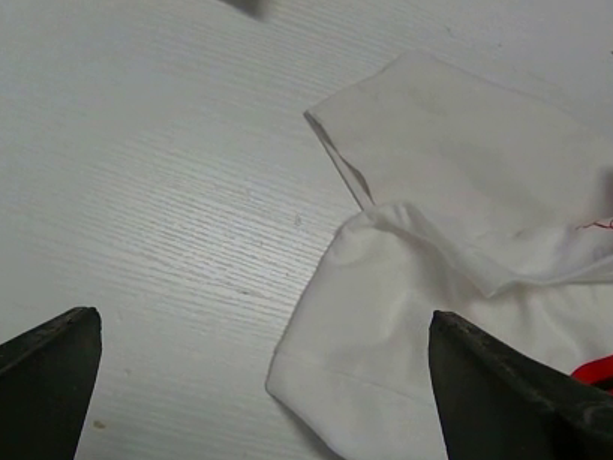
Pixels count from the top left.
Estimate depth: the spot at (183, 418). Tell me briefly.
Relative to the camera, the spot at (183, 418) sits at a depth of 30.1 cm.
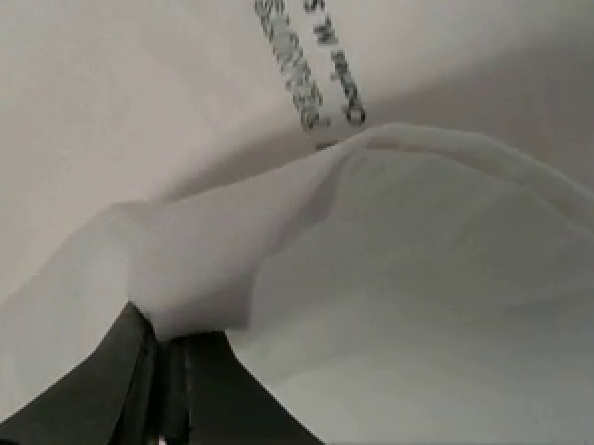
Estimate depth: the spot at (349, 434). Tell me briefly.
Relative to the camera, the spot at (349, 434) sits at a depth of 25.6 cm.
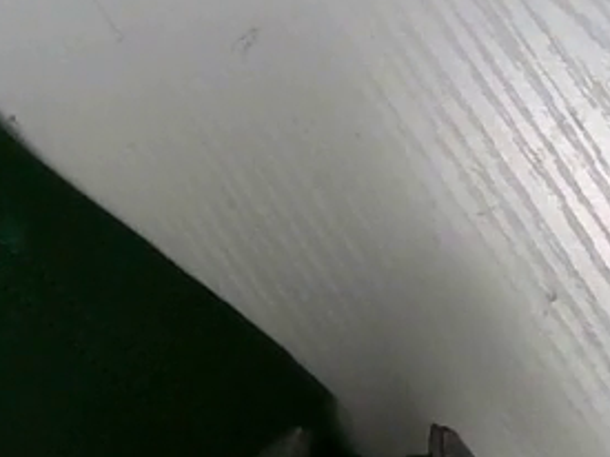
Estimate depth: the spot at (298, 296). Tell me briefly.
Relative to the camera, the spot at (298, 296) sits at a depth of 17.1 cm.
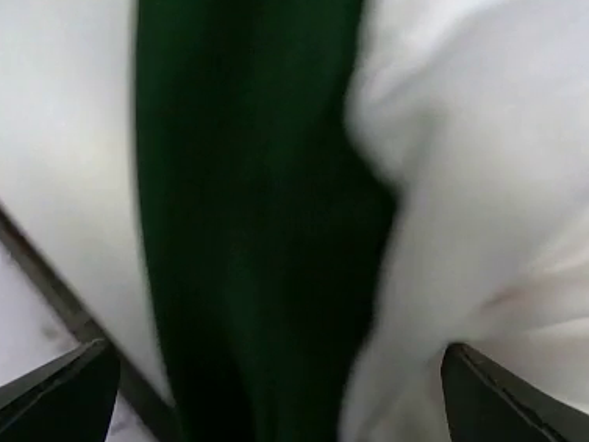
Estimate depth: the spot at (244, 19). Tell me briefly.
Relative to the camera, the spot at (244, 19) sits at a depth of 14.9 cm.
